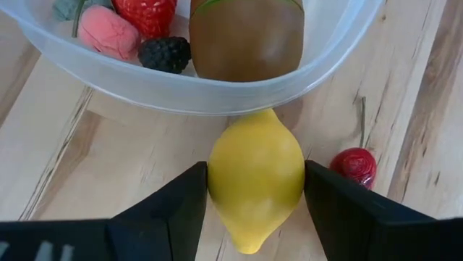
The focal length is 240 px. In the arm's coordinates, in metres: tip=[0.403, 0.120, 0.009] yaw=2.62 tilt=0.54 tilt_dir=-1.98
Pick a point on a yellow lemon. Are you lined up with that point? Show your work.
Yellow lemon: pixel (256, 160)
Spot straight below the gripper: (258, 172)
Gap right in the picture ≈ -0.002 m
Gap up in the picture ≈ 0.005 m
Picture right, in the arm's axes = (cos(yaw), sin(yaw)) = (cos(2.62), sin(2.62)) = (-0.867, 0.498)
Picture up, in the arm's axes = (-sin(yaw), cos(yaw)) = (-0.498, -0.867)
Move = gap right × picture right + gap up × picture up = -0.002 × (-0.867, 0.498) + 0.005 × (-0.498, -0.867) = (-0.001, -0.005) m
New position = tip + move = (0.403, 0.120) + (-0.001, -0.005) = (0.402, 0.115) m
Distance to move = √((-0.001)² + (-0.005)²) = 0.005 m
Lined up (within 0.02 m)? 0.005 < 0.02, so yes
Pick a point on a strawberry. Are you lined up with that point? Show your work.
Strawberry: pixel (148, 14)
Spot straight below the gripper: (258, 172)
Gap right in the picture ≈ -0.052 m
Gap up in the picture ≈ 0.075 m
Picture right, in the arm's axes = (cos(yaw), sin(yaw)) = (cos(2.62), sin(2.62)) = (-0.867, 0.498)
Picture up, in the arm's axes = (-sin(yaw), cos(yaw)) = (-0.498, -0.867)
Move = gap right × picture right + gap up × picture up = -0.052 × (-0.867, 0.498) + 0.075 × (-0.498, -0.867) = (0.008, -0.091) m
New position = tip + move = (0.403, 0.120) + (0.008, -0.091) = (0.411, 0.029) m
Distance to move = √(0.008² + (-0.091)²) = 0.091 m
Lined up (within 0.02 m)? 0.091 ≥ 0.02, so no
